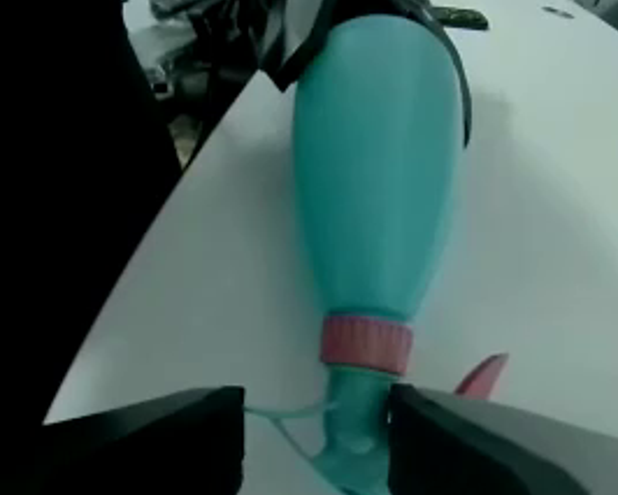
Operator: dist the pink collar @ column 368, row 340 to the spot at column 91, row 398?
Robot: ~13.9 cm
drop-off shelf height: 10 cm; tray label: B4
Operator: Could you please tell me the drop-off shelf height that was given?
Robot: The drop-off shelf height given is 10 cm.
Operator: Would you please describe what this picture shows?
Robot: A teal bottle with a pink collar lies on a white surface, with dark gripper fingers near its narrow end and some dark clutter in the background.
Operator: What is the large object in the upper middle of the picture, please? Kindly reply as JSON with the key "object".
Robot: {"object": "teal bottle"}
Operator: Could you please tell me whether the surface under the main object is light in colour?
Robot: Yes, it is.
